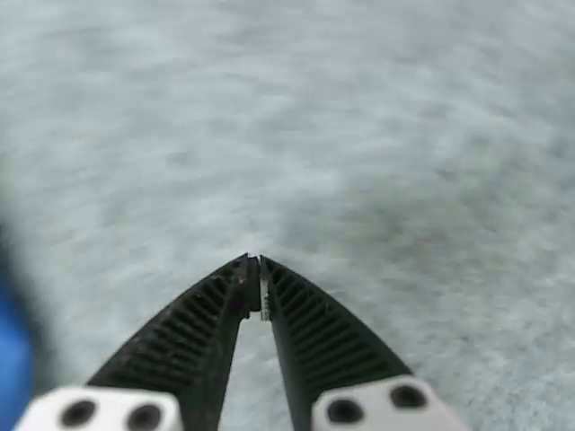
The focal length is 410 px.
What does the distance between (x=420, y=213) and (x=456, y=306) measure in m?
0.040

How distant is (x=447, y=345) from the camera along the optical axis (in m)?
0.149

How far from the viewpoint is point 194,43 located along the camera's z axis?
107 millimetres

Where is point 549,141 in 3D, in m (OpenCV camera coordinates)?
(0.074, -0.019, 0.114)

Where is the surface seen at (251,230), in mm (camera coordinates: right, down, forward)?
(-10, 6, 129)

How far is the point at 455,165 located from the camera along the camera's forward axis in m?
0.117

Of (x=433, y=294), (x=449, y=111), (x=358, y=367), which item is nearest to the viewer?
(x=358, y=367)

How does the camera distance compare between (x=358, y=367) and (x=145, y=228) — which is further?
(x=145, y=228)

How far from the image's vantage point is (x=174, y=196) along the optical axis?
0.410 ft

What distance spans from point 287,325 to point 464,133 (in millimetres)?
71

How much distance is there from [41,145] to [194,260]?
57 mm

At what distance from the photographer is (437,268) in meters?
0.134

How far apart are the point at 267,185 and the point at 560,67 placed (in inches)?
3.29

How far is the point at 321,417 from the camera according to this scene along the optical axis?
0.073 meters

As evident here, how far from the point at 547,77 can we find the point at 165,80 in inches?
3.99

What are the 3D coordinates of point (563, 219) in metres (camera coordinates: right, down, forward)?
(0.085, 0.003, 0.124)

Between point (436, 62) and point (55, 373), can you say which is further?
point (55, 373)

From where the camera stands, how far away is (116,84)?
11.4 cm

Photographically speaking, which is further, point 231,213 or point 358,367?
point 231,213

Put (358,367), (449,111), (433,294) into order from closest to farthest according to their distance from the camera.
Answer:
1. (358,367)
2. (449,111)
3. (433,294)

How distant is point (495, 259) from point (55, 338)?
15.8 cm

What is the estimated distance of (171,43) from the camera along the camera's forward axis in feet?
0.357

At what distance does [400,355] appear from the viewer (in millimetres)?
152
